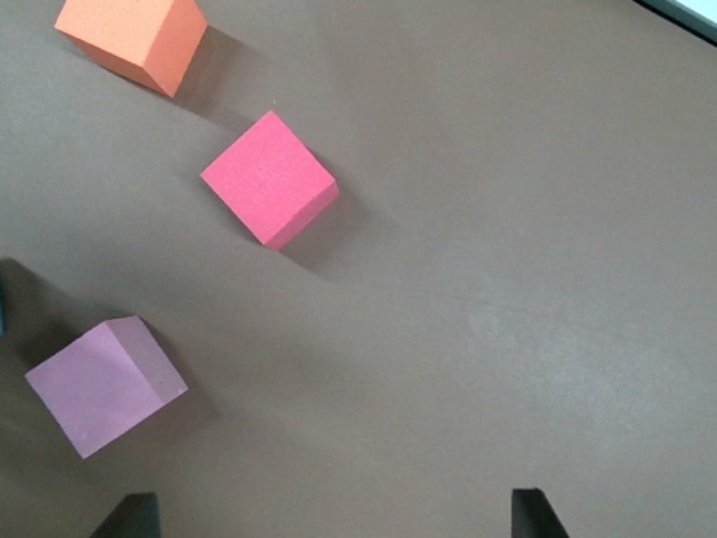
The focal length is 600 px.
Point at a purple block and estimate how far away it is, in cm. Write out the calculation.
Location: (113, 379)
Edges: (56, 416), (158, 346)
Span in pixels = sqrt((158 - 56)^2 + (416 - 346)^2) = 124 px
Real span: about 7.4 cm
Depth = focal length * real span / span in pixels = 600 * 7.4 / 124 = 35.8 cm
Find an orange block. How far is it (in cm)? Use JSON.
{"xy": [130, 13], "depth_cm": 36.3}
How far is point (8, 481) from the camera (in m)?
0.42
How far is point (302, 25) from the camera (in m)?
0.43
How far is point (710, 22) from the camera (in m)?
0.43
